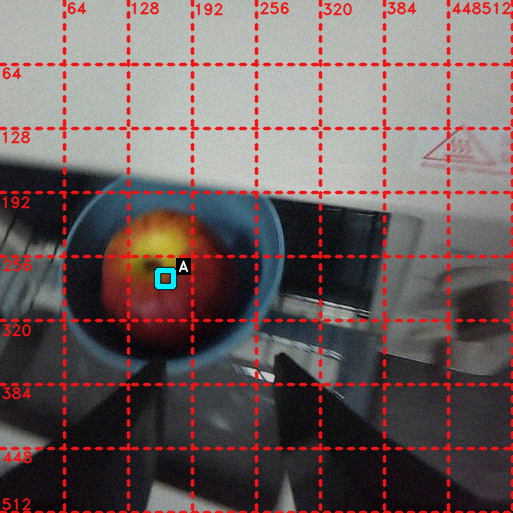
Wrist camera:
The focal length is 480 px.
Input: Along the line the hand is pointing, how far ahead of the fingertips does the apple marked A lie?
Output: Approximately 4.1 inches
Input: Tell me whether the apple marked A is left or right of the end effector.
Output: Left
